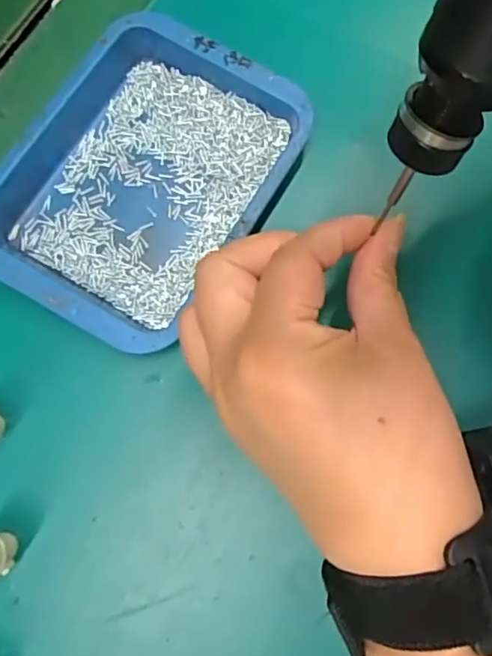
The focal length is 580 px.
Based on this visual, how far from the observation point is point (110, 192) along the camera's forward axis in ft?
1.008

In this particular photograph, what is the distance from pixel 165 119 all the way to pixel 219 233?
73mm

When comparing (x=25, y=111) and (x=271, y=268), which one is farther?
(x=25, y=111)

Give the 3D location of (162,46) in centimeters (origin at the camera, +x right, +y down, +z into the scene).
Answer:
(-4.4, -15.1, 30.7)

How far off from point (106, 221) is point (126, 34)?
99 millimetres

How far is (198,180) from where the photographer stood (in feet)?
1.003

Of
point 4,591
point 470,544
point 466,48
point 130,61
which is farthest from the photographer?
point 130,61

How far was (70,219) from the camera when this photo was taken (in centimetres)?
30.6

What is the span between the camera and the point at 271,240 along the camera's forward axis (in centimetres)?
21.8

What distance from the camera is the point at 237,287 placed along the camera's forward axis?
0.205 meters

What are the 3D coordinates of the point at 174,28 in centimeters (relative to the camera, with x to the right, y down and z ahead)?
(-3.8, -15.8, 30.1)

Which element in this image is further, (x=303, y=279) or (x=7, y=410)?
(x=7, y=410)

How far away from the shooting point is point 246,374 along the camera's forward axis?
7.07 inches

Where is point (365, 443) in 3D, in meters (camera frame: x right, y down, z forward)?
(0.036, 0.034, 0.174)

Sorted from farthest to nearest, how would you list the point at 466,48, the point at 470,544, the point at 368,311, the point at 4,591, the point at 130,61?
the point at 130,61, the point at 4,591, the point at 368,311, the point at 470,544, the point at 466,48

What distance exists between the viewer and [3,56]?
33.4 cm

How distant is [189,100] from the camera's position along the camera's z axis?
1.017 ft

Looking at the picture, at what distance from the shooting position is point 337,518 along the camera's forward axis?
0.184 meters

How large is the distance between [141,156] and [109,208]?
33mm

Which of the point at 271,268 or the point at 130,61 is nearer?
the point at 271,268

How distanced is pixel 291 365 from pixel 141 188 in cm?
17.1

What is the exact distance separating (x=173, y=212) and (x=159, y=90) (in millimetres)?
69

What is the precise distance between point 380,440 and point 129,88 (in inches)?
9.42
